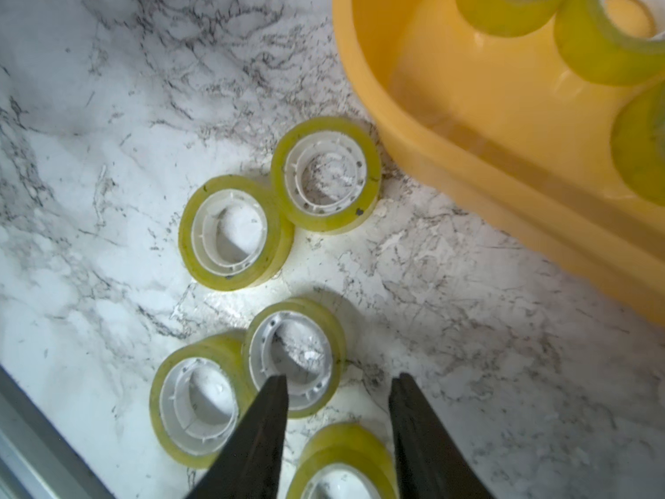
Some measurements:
Question: Is the tape roll at (327, 149)'s width bigger than 2 cm? Reply YES or NO.
Answer: YES

Question: Roughly how far is the shallow yellow-orange plastic storage tub at (492, 124) from the tape roll at (327, 149) in the actual scene? Measure in centimeters.
Answer: They're about 7.6 cm apart.

